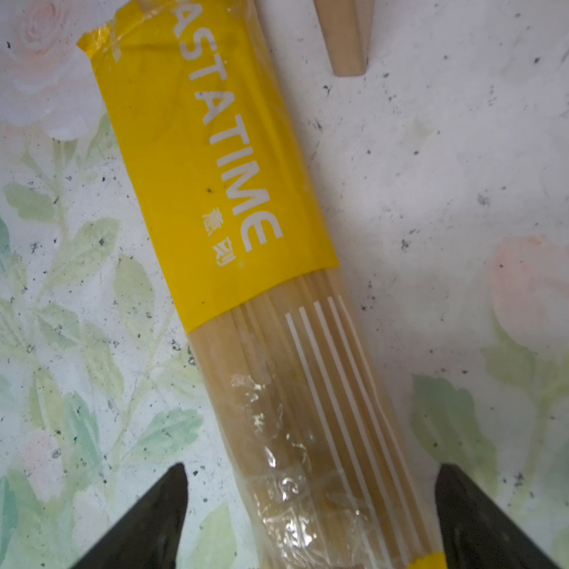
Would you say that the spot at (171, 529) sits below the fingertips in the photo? Yes.
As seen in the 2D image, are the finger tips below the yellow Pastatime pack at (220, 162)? Yes.
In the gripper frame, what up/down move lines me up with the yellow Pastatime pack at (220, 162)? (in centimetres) 7.6cm up.
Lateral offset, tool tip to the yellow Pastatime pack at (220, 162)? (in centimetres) 3.5cm left.
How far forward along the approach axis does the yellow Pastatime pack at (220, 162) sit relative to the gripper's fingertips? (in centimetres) 7.6cm.
